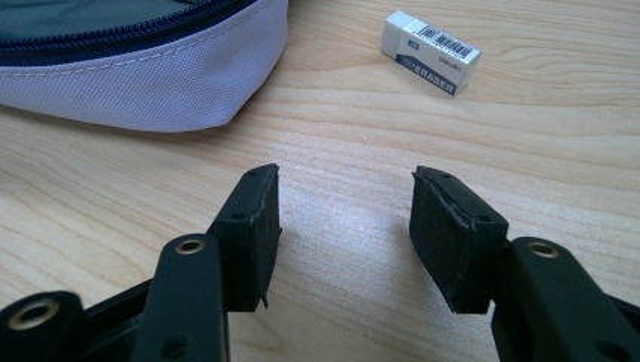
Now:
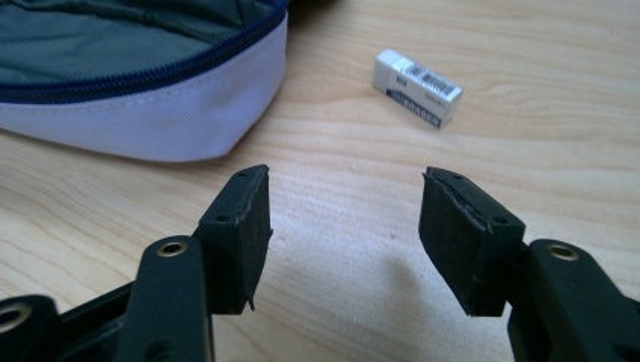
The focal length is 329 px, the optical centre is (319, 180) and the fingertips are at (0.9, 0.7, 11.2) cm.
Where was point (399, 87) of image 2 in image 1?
[411, 51]
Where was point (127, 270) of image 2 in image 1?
[123, 249]
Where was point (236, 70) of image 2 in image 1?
[236, 28]
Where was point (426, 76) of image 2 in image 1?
[441, 37]
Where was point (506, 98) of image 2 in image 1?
[524, 63]
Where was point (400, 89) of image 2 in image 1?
[412, 54]
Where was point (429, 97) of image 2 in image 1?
[444, 60]
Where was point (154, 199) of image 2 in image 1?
[150, 174]
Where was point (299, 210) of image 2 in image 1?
[307, 182]
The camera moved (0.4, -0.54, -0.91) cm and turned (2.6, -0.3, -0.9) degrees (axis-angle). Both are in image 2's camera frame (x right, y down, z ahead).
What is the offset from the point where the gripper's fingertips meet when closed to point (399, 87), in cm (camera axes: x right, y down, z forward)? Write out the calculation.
Same point in image 1: (411, 51)
Lens distortion: small
Corrected for the turn = (411, 51) rotated by (-2.6, 0.3, 0.9) degrees = (413, 69)
Disparity in y = 69 - 87 = -18 px
Pixels from centre = 69 - 180 = -111 px
Depth = (focal length × move down - pixels from centre × move ahead) / disparity = (329 × (-0.54) - (-111) × (-0.91)) / (-18) = (-177.66 - 101.01) / (-18) = -278.67 / (-18) = 15.5 cm
Right of the camera = (x - centre x) × depth / focal length = (399 - 319) × 15.5 / 329 = 3.8 cm
Down from the camera = (y - centre y) × depth / focal length = (87 - 180) × 15.5 / 329 = -4.4 cm
From the fingertips = (right, down, depth) - fingertips = (3.8, -4.4, 15.5) - (0.9, 0.7, 11.2) = (2.9, -5.1, 4.3) cm
Would the fingertips close on that exact spot? no
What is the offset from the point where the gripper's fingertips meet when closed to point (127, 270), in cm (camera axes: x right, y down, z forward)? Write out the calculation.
Same point in image 1: (123, 249)
Lens distortion: small
Corrected for the turn = (123, 249) rotated by (-2.6, 0.3, 0.9) degrees = (122, 261)
Disparity in y = 261 - 270 = -9 px, too small to triangulate
Depth by eye ≈ 12.0 cm
Right of the camera = (x - centre x) × depth / focal length = (127 - 319) × 12.0 / 329 = -7.0 cm
Down from the camera = (y - centre y) × depth / focal length = (270 - 180) × 12.0 / 329 = 3.3 cm
From the fingertips = (right, down, depth) - fingertips = (-7.0, 3.3, 12.0) - (0.9, 0.7, 11.2) = (-7.9, 2.6, 0.8) cm
Would the fingertips close on that exact spot? no
